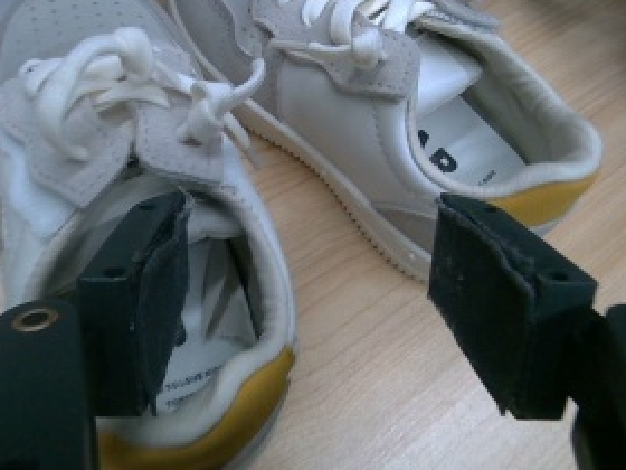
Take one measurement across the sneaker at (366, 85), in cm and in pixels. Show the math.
True size ≈ 7.7 cm
Edges: (274, 141), (487, 13)
Size in the image = √((487 - 274)² + (141 - 13)²) = 249 px
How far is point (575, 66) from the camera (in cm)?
22.9
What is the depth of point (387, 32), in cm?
13.2
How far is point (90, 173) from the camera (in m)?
0.084
